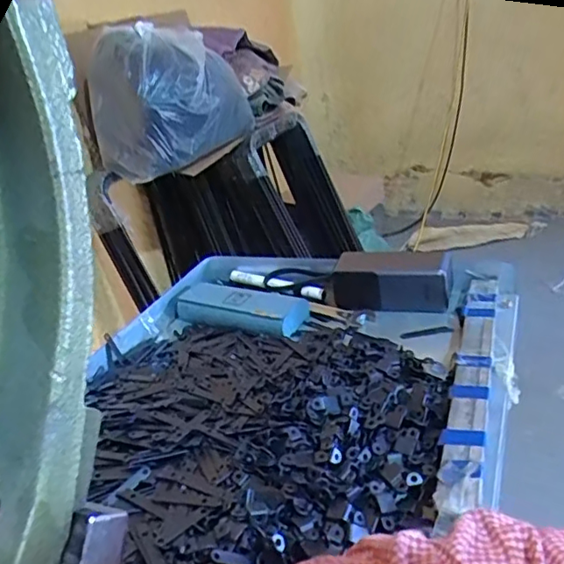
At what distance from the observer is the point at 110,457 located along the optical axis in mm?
477

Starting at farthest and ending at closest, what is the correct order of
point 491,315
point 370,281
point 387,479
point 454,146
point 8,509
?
point 454,146 → point 370,281 → point 491,315 → point 387,479 → point 8,509

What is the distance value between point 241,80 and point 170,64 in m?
0.27

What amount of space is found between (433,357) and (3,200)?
0.45 m

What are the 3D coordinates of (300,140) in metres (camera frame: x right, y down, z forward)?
(0.055, -0.416, 1.733)

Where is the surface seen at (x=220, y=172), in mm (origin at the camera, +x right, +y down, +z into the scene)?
(-171, -302, 1635)

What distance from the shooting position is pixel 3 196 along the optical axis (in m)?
0.20

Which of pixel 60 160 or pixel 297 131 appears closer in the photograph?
pixel 60 160

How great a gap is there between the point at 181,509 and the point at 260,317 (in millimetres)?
264

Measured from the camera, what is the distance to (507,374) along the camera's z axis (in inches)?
21.08

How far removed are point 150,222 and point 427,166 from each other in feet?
4.37

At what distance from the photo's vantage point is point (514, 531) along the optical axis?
312 mm

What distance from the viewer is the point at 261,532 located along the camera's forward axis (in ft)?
1.30

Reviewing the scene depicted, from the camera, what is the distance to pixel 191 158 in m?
1.38

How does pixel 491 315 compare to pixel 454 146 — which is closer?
pixel 491 315

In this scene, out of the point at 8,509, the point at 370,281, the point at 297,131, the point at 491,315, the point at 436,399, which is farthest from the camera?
the point at 297,131

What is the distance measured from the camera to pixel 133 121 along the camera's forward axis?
1316mm

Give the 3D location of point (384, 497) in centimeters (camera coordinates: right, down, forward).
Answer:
(7.3, 15.2, 41.7)

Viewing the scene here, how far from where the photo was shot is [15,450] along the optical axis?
0.624 ft

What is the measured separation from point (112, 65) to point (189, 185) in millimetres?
416

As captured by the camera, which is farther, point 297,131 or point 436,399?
point 297,131

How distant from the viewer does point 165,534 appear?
40.4cm

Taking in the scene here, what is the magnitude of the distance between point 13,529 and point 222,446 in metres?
0.31
